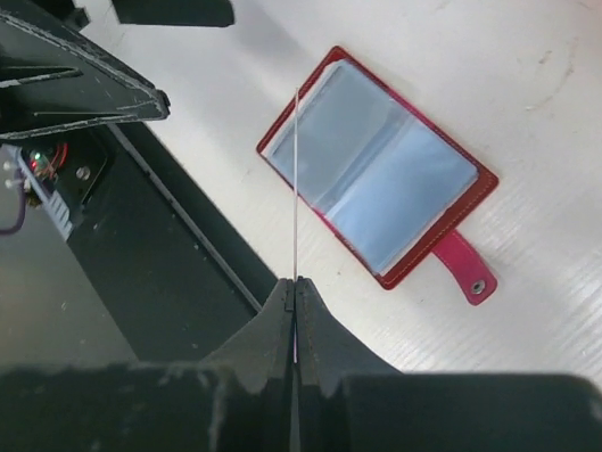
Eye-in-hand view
The holder at (389, 179) vs point (247, 205): is the first one farther from the camera?
[A] Yes
[B] No
B
If I'm looking through this camera, how far away is the card at (332, 145)?
[A] 0.620 m
[B] 0.326 m
[C] 2.250 m
[D] 1.182 m
B
From the camera, how far is point (439, 93)?
[A] 0.301 m
[B] 0.130 m
[C] 0.198 m
A
Compute the norm of the vector from the holder at (389, 179) to the card at (332, 145).
[A] 0.036 m
[B] 0.051 m
[C] 0.026 m
[D] 0.018 m
B
So how far away from us is point (149, 215) in this picture?
[A] 0.422 m
[B] 0.195 m
[C] 0.915 m
A
If I'm looking through this camera, how far away is point (386, 99)?
[A] 0.308 m
[B] 0.138 m
[C] 0.092 m
[D] 0.206 m
A
What's the length of the vector from point (434, 48) to point (439, 93)?
[A] 0.015 m
[B] 0.032 m
[C] 0.068 m
[D] 0.007 m
B
What distance separates point (434, 48) from the camera?
[A] 0.083 m
[B] 0.159 m
[C] 0.304 m
[D] 0.043 m
C
